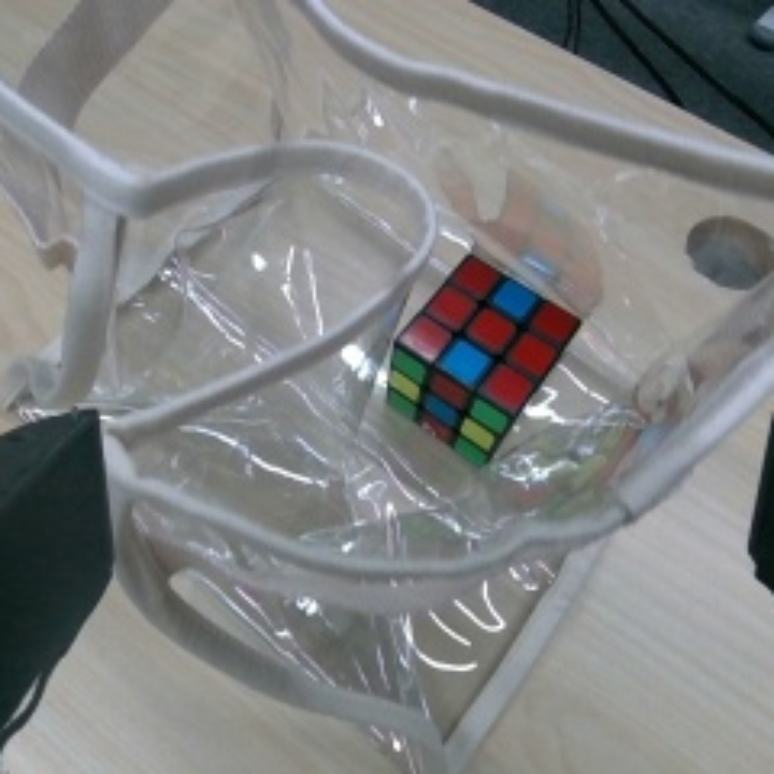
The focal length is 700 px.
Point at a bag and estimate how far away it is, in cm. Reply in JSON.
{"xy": [356, 201], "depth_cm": 37.6}
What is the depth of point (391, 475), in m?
0.31
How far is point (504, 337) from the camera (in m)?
0.29
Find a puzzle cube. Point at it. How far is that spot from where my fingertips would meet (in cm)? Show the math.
Where the fingertips would meet: pixel (421, 427), depth ≈ 11.2 cm
Puzzle cube: pixel (478, 346), depth ≈ 28.7 cm
Forward = object depth − fingertip depth = 28.7 − 11.2 = 17.5 cm
Right of the fingertips ≈ 3.7 cm
Down from the fingertips ≈ -2.3 cm
Straight-line distance = √(forward² + right² + down²) = √(17.5² + 3.7² + (-2.3)²) = 18.0 cm
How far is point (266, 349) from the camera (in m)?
0.33
